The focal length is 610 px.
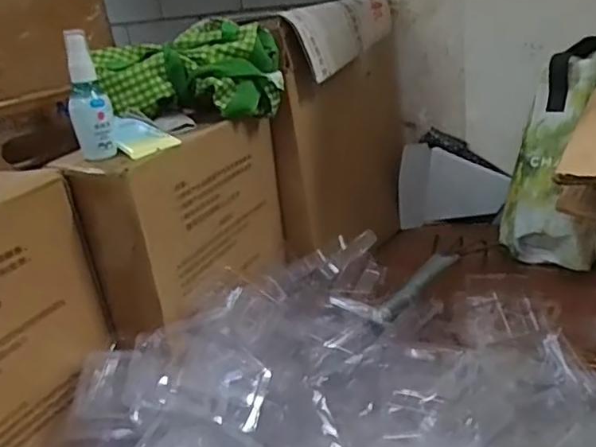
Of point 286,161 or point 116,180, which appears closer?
point 116,180

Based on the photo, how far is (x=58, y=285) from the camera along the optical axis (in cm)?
57.9

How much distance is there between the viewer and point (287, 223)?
33.56 inches

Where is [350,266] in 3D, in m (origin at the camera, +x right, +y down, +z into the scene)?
(0.063, 0.052, 0.732)

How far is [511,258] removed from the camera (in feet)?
2.961

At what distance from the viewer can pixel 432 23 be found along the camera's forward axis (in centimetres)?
105.2

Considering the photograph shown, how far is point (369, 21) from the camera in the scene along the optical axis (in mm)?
921

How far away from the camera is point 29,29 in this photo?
802 mm

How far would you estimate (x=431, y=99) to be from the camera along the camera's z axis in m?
1.062

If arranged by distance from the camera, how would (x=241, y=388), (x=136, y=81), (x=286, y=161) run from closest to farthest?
(x=241, y=388) < (x=136, y=81) < (x=286, y=161)

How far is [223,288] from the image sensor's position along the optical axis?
71.8cm

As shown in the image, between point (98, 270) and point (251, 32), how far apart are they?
32.9 centimetres

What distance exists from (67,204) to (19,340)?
13.3 cm

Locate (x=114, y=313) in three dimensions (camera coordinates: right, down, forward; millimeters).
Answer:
(-189, 94, 633)

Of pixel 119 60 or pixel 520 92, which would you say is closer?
pixel 119 60

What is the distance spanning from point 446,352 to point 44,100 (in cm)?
59.0

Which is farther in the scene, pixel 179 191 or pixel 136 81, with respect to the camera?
pixel 136 81

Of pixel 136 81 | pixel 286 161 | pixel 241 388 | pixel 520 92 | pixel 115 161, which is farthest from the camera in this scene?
pixel 520 92

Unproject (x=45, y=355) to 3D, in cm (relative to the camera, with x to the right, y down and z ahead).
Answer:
(-23.6, 12.3, 57.2)

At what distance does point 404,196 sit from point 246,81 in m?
0.443

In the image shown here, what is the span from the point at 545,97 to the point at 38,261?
2.288ft

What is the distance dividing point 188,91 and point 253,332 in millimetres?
306

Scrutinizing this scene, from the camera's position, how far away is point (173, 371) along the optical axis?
56.9cm
